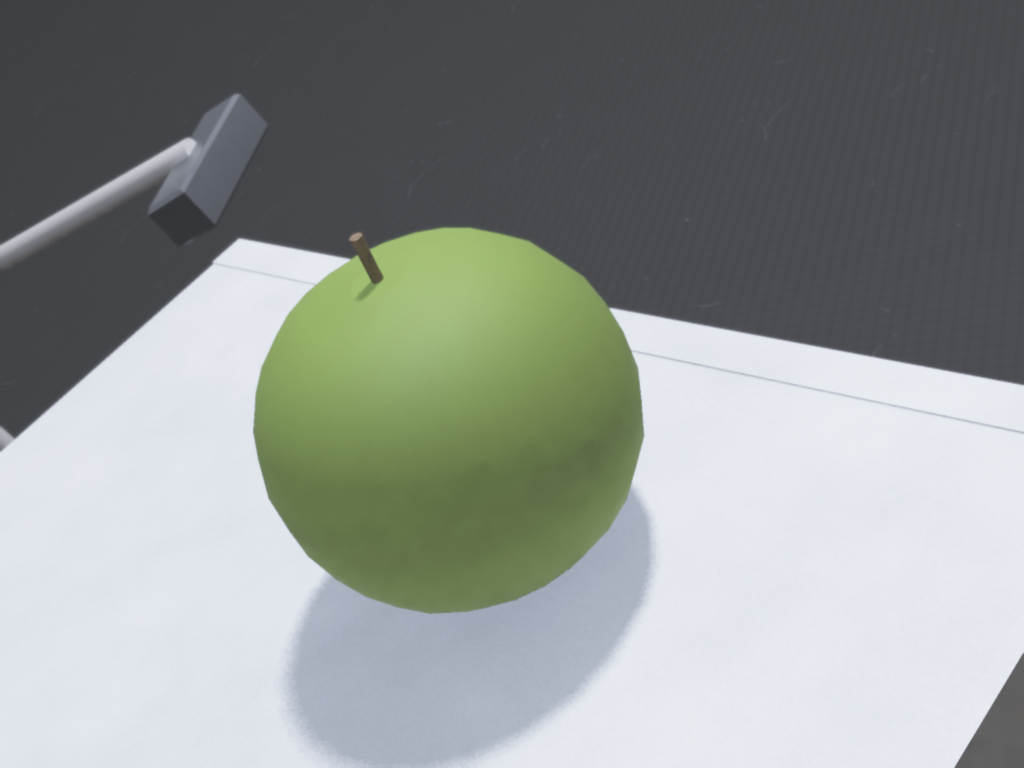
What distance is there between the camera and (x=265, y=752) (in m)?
0.308

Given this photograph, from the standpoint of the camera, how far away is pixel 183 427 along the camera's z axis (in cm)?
41.4

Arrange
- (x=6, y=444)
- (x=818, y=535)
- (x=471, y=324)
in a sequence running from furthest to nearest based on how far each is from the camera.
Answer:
(x=6, y=444) > (x=818, y=535) > (x=471, y=324)

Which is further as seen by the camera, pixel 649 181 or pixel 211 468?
pixel 649 181

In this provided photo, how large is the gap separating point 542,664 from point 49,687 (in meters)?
0.124

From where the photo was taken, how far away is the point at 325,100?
1452 millimetres

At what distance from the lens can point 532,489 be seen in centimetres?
27.5

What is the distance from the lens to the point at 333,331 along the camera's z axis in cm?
28.3

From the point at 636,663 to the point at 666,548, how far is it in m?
0.030

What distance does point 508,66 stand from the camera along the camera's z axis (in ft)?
4.467

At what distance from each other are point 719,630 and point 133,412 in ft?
0.681

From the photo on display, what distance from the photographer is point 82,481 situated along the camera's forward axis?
41.1 centimetres

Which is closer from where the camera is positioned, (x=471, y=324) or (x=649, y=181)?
(x=471, y=324)

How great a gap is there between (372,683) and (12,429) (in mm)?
945

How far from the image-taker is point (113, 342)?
123.3cm

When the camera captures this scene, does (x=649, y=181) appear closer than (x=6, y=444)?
No

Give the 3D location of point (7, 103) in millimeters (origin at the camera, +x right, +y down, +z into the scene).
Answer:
(-595, -331, 1785)

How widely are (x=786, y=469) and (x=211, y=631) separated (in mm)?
134

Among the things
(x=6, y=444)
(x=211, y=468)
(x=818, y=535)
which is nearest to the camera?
(x=818, y=535)

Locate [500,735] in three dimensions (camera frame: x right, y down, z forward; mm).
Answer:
(-2, 67, 288)

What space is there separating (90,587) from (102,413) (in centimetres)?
7.7

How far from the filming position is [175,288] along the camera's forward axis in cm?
126.7

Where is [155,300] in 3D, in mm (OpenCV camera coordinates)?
(-298, -70, 1263)
